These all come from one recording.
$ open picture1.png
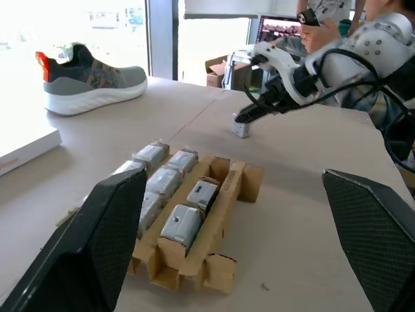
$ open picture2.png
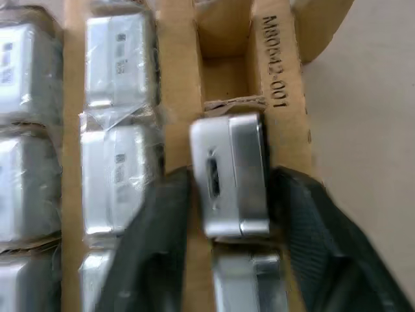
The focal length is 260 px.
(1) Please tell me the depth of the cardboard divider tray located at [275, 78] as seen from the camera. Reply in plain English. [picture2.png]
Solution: I'd say 10.8 cm.
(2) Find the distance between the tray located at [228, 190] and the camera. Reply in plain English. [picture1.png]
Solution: 28.5 cm, roughly.
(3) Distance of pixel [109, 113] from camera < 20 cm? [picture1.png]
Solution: Nope
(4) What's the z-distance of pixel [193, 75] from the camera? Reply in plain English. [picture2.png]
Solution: It's roughly 10.9 cm from the lens.
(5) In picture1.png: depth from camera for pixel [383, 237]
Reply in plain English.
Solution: It's 6.7 cm away.
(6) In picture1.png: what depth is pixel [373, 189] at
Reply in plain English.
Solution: 7.4 cm.
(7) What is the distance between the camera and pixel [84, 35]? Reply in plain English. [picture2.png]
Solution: 11.5 cm or so.
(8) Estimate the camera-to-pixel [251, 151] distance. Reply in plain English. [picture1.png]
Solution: The depth is 43.4 cm.
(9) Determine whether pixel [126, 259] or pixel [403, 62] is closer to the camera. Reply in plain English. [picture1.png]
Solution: Pixel [126, 259] is closest.
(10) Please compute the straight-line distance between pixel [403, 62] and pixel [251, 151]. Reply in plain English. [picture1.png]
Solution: Straight line: 23.1 cm.
